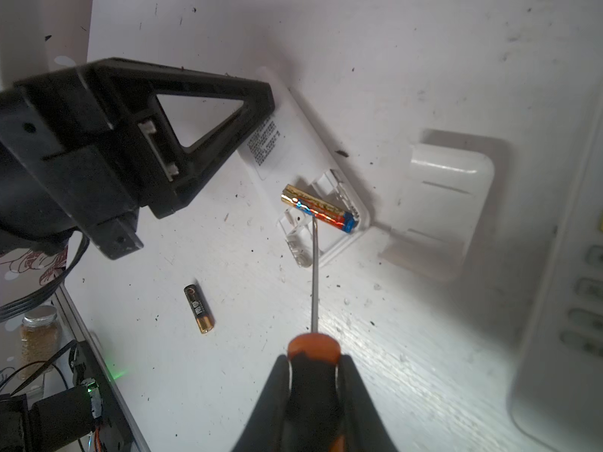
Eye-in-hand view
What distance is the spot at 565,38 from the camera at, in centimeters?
About 8.9 centimeters from the camera.
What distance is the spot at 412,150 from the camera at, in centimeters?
About 12.2 centimeters from the camera.
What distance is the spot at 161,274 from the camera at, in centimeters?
About 28.6 centimeters from the camera.
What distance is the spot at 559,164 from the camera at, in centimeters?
About 9.1 centimeters from the camera.
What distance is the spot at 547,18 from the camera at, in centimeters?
About 9.2 centimeters from the camera.
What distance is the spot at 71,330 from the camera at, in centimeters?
About 49.1 centimeters from the camera.
